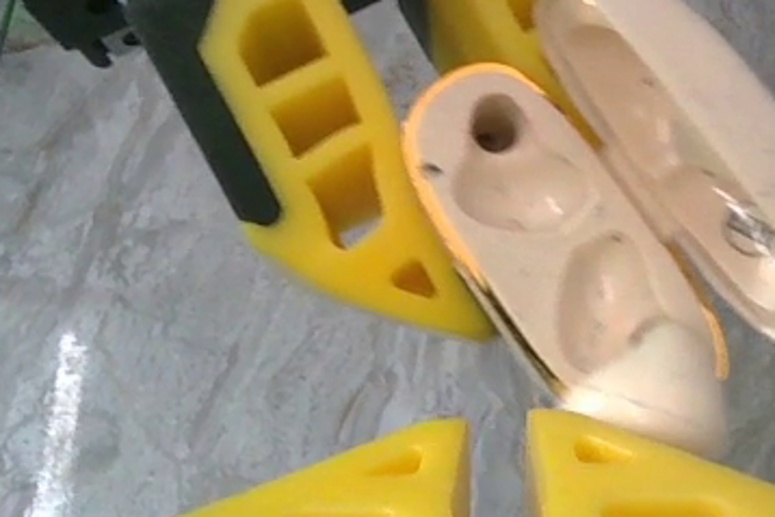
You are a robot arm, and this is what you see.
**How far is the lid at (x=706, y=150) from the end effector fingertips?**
4.1 cm.

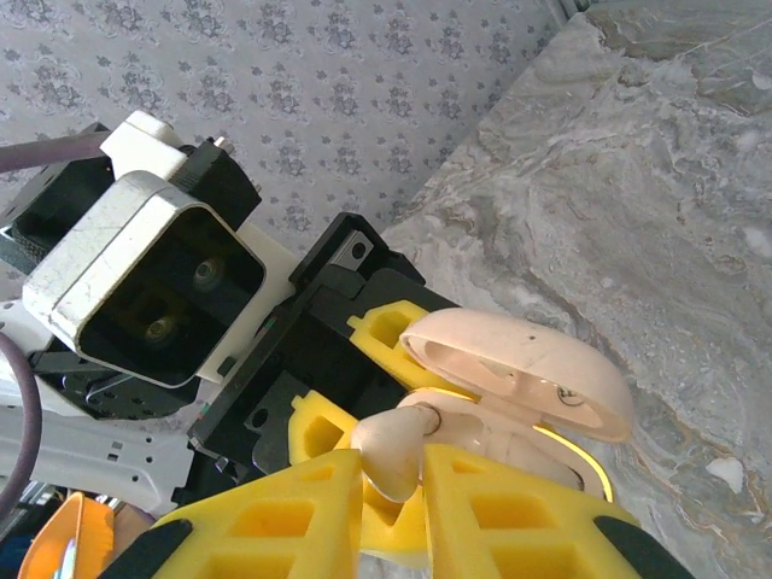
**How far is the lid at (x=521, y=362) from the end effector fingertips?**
3.3 cm.

